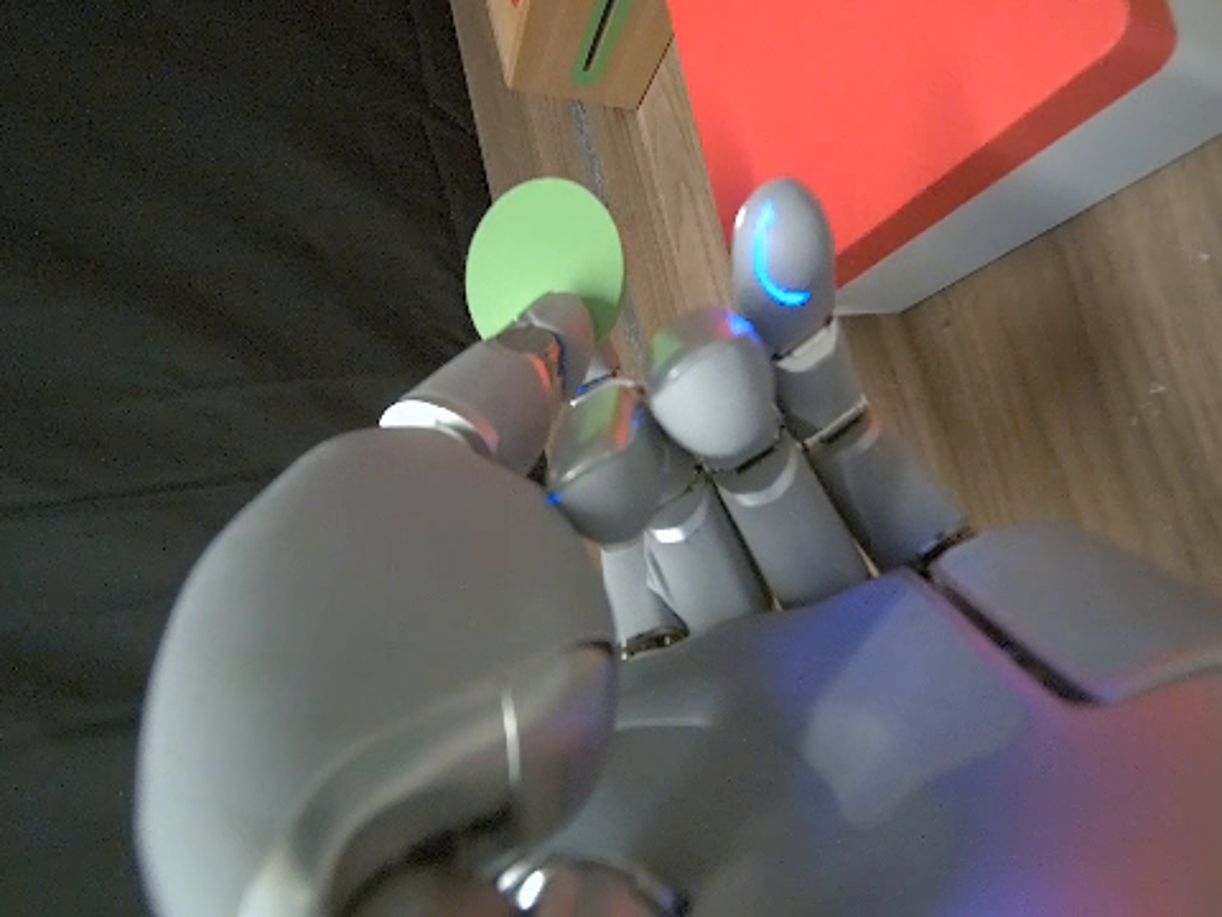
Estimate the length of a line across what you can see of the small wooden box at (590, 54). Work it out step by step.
Physical size ≈ 9.8 cm
Edges: (500, 54), (663, 54)
Size in the image = 663 - 500 = 163 px
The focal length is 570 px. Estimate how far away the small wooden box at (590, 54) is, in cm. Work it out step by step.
Depth = focal length · physical size / size in the image = 570 · 9.8 / 163 = 34.3 cm
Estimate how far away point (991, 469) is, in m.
0.21
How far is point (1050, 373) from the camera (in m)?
0.19
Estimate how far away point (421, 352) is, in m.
0.64
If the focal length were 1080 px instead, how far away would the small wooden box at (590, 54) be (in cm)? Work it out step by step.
Depth = focal length · physical size / size in the image = 1080 · 9.8 / 163 = 64.9 cm
